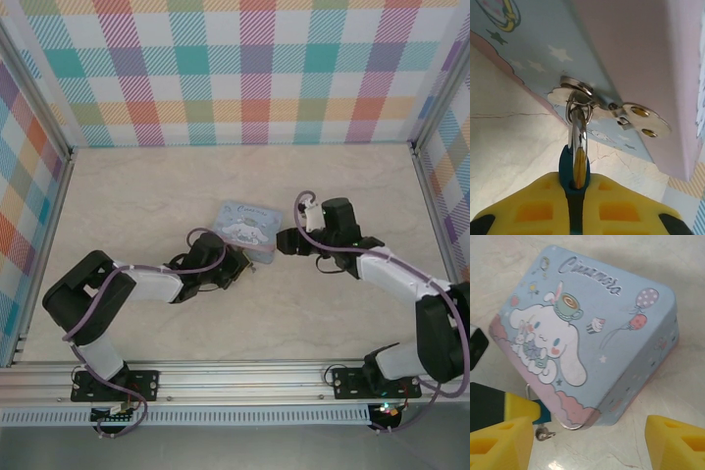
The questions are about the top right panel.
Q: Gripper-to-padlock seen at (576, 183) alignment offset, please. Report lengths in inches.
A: Slide 0.0 in right and 0.5 in up.
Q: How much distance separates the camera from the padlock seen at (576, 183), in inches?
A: About 3.1 in.
